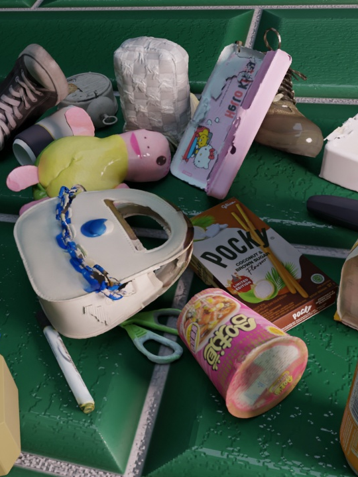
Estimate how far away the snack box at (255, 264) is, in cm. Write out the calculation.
Edges: (192, 217), (313, 316)
Physical size ≈ 18.6 cm
Size in the image = sqrt((313 - 192)^2 + (316 - 217)^2) = 156 px
Focal length ≈ 610 px
Distance = focal length * physical size / size in the image = 610 * 18.6 / 156 = 72.7 cm
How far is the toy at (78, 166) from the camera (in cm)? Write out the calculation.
Edges: (6, 183), (169, 142)
Physical size ≈ 23.4 cm
Size in the image = sqrt((169 - 6)^2 + (183 - 142)^2) = 168 px
Distance = focal length * physical size / size in the image = 610 * 23.4 / 168 = 85.0 cm
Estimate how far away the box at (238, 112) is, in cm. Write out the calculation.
Edges: (279, 47), (207, 195)
Physical size ≈ 22.1 cm
Size in the image = sqrt((279 - 207)^2 + (195 - 47)^2) = 165 px
Distance = focal length * physical size / size in the image = 610 * 22.1 / 165 = 81.7 cm
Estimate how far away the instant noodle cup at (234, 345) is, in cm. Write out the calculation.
Edges: (203, 289), (278, 403)
Physical size ≈ 13.8 cm
Size in the image = sqrt((278 - 203)^2 + (403 - 289)^2) = 136 px
Distance = focal length * physical size / size in the image = 610 * 13.8 / 136 = 61.9 cm
